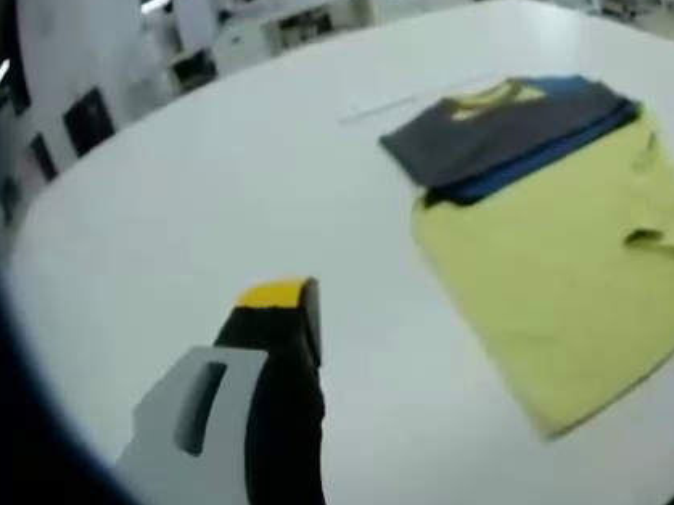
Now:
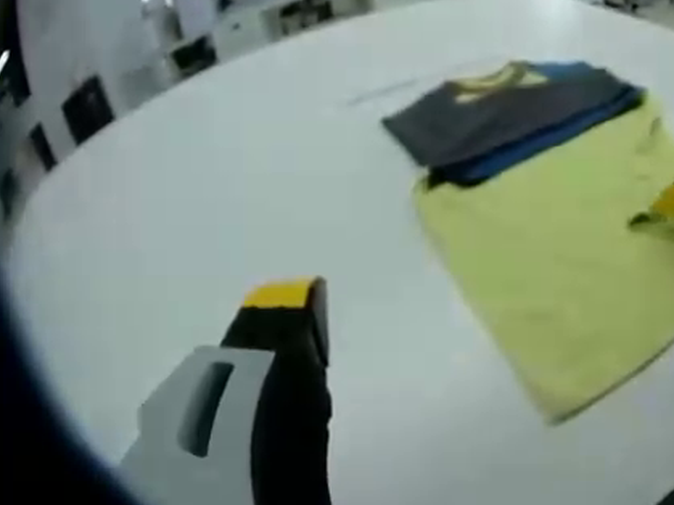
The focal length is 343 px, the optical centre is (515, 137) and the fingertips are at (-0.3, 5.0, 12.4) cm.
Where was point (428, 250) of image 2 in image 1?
[425, 269]
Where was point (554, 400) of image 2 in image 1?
[550, 416]
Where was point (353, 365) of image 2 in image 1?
[349, 380]
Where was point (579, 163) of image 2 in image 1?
[576, 180]
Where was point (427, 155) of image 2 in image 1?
[424, 174]
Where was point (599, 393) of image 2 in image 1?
[595, 408]
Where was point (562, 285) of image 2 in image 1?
[557, 303]
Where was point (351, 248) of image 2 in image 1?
[348, 266]
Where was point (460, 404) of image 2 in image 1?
[457, 419]
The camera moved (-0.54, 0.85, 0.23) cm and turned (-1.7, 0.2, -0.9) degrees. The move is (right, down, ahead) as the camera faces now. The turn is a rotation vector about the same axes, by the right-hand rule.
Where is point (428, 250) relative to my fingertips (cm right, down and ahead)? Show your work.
Match in image 1: (425, 269)
Lens distortion: small
Corrected for the turn = (425, 269) rotated by (1.7, -0.2, 0.9) degrees = (423, 256)
Shift in y = 256 - 250 = 6 px, too small to triangulate
Depth: about 26.2 cm
Right of the camera: about -7.0 cm
Down from the camera: about 9.1 cm
Offset = (right, down, depth) - fingertips = (-7.0, 9.1, 26.2) - (-0.3, 5.0, 12.4) = (-6.7, 4.1, 13.8) cm
If I closed now, would that point be between the fingertips? no
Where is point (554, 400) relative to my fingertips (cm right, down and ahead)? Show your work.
Match in image 1: (550, 416)
Lens distortion: too large to triangulate
Depth: about 16.1 cm
Right of the camera: about 2.4 cm
Down from the camera: about 15.9 cm
Offset = (right, down, depth) - fingertips = (2.4, 15.9, 16.1) - (-0.3, 5.0, 12.4) = (2.7, 10.9, 3.7) cm
If I closed now, would that point be between the fingertips? no
